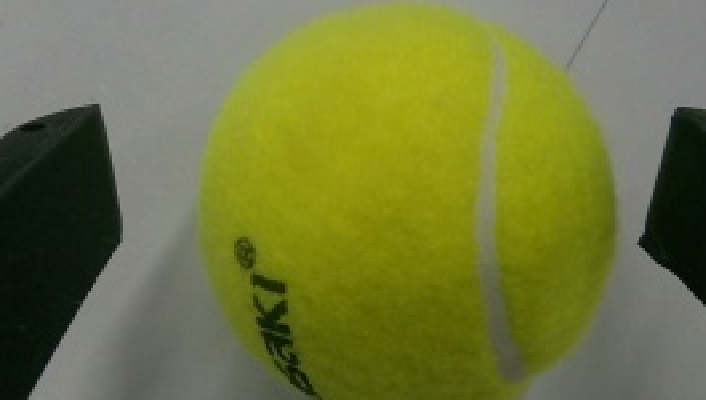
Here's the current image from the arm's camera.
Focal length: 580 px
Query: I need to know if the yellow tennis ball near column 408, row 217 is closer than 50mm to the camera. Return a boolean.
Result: false
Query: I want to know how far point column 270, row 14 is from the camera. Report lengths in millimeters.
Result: roughly 139mm
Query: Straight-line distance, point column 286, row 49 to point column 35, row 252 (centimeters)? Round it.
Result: roughly 4cm
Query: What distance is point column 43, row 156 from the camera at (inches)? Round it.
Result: roughly 3in
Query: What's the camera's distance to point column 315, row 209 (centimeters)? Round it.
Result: roughly 7cm
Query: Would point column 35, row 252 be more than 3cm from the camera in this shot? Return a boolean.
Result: true
